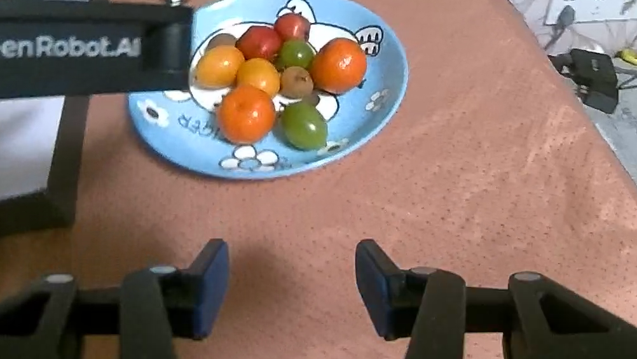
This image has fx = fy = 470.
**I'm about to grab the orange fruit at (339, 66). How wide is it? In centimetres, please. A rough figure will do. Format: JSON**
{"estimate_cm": 4}

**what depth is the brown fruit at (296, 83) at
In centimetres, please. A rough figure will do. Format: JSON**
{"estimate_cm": 34}

